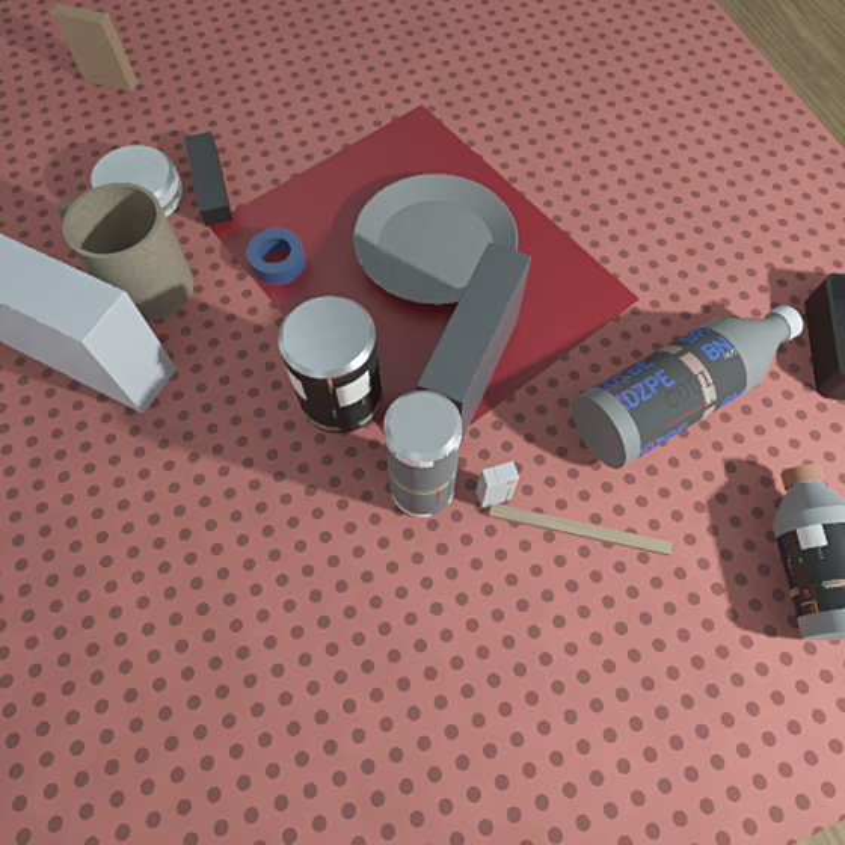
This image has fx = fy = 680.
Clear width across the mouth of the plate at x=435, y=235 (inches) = 6.3 inches
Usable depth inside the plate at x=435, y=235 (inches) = 0.5 inches
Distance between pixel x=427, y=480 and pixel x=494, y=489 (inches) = 2.9 inches
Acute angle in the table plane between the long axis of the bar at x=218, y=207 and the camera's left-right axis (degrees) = 74 deg
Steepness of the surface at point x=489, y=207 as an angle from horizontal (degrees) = 32 deg
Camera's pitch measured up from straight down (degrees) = 25 deg
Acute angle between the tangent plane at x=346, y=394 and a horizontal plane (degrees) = 90 deg
